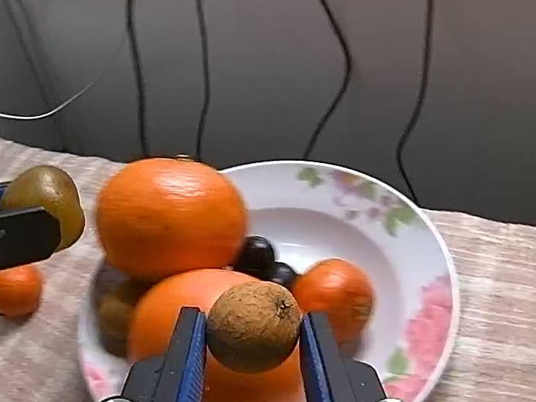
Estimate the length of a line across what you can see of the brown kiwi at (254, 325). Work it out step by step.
Actual size: about 2.4 cm
Edges: (253, 281), (257, 373)
Apparent size = sqrt((257 - 253)^2 + (373 - 281)^2) = 92 px
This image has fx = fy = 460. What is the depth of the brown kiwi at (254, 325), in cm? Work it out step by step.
Depth = focal length * actual size / apparent size = 460 * 2.4 / 92 = 12.0 cm
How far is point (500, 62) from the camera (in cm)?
30.3
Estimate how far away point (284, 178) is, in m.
0.26
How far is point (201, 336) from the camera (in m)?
0.11
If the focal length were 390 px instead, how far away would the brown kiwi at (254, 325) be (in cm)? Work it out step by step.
Depth = focal length * actual size / apparent size = 390 * 2.4 / 92 = 10.2 cm
